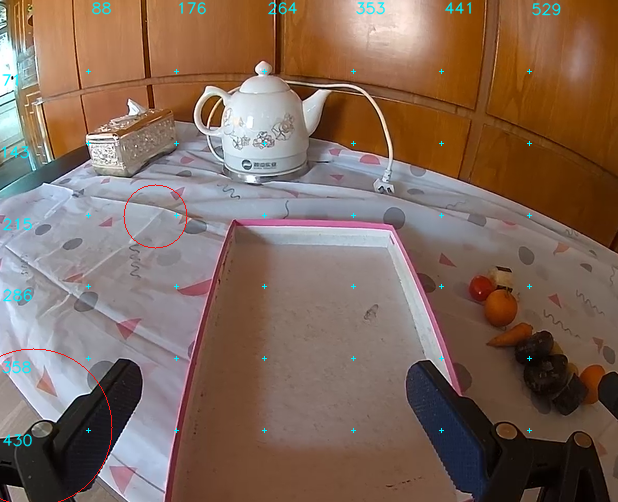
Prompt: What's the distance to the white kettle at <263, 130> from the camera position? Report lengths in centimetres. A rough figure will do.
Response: 46

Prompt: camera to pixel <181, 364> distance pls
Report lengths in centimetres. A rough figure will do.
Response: 23

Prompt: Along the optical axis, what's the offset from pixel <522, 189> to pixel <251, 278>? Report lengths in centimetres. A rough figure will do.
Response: -18

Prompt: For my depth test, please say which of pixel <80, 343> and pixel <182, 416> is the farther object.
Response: pixel <80, 343>

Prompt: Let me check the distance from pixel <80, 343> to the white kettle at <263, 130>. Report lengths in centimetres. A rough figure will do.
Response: 39

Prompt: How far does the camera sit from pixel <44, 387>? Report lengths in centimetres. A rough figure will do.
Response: 20

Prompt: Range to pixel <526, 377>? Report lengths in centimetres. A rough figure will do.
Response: 24

